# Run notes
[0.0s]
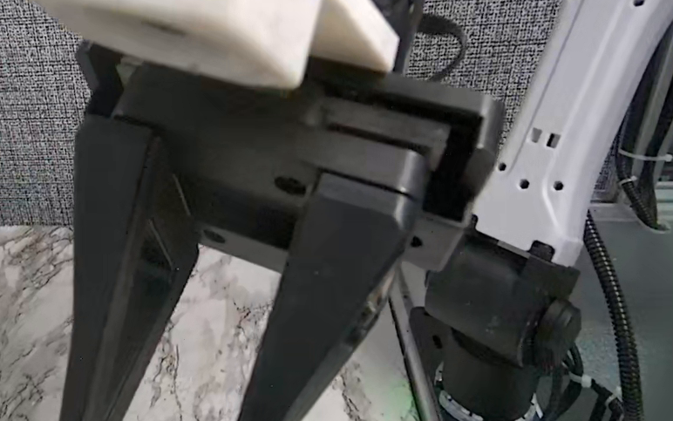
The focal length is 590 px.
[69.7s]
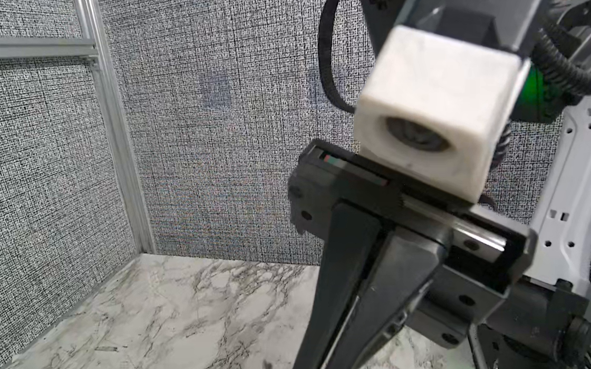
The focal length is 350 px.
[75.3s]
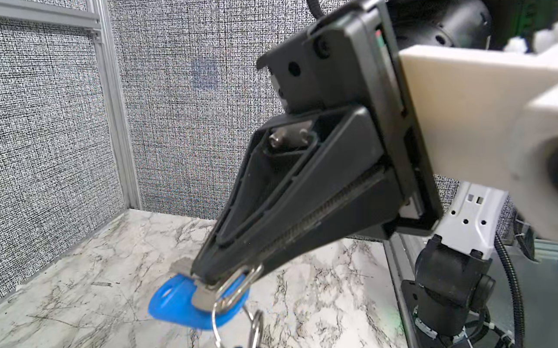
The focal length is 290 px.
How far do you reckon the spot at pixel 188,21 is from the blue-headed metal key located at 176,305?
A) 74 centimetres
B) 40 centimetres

A

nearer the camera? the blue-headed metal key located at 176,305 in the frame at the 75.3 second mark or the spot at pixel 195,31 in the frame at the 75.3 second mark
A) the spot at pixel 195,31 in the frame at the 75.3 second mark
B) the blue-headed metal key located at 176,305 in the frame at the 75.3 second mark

B

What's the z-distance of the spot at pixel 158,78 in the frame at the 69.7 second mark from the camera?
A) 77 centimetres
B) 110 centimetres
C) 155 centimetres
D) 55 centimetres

A

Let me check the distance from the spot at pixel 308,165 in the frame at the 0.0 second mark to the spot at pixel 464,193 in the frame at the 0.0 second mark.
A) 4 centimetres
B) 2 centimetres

A

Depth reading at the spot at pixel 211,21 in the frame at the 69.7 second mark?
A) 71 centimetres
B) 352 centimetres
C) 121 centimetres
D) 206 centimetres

A

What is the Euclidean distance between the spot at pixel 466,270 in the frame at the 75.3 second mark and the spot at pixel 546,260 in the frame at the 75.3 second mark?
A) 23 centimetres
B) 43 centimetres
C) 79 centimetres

B

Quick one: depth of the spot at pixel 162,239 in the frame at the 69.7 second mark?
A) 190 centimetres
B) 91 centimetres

B

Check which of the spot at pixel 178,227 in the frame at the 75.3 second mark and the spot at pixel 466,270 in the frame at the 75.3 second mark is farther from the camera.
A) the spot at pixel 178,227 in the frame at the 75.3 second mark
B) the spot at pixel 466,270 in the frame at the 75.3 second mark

A

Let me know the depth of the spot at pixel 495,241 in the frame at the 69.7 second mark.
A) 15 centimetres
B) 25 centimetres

A

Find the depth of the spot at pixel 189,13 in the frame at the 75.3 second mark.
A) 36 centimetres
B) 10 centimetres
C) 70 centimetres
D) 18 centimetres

C

